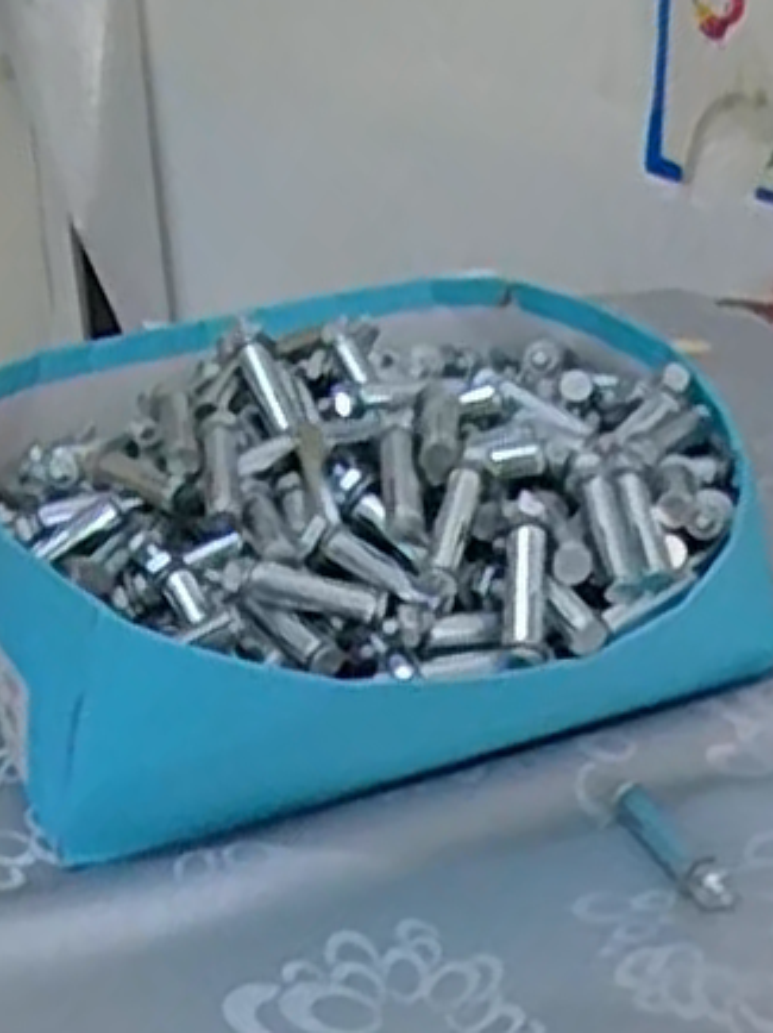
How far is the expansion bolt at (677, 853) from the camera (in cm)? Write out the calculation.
Opposite edges: (616, 791), (730, 907)
Actual span ≈ 5.2 cm
Span in pixels = √((730 − 616)² + (907 − 791)²) = 163 px
Focal length ≈ 1600 px
Depth = focal length × actual span / span in pixels = 1600 × 5.2 / 163 = 51.0 cm
